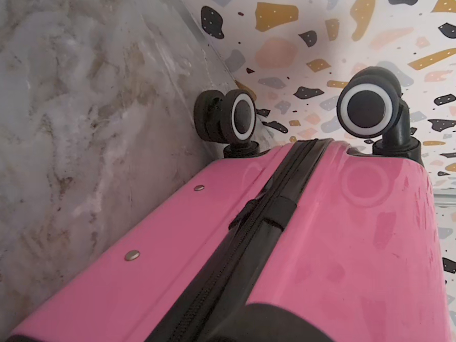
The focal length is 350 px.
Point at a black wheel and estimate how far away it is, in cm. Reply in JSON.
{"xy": [368, 107], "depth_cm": 28.7}
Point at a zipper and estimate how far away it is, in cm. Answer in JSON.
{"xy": [272, 207], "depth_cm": 22.7}
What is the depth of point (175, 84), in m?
0.333
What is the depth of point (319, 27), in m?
0.372
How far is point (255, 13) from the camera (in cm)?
36.8
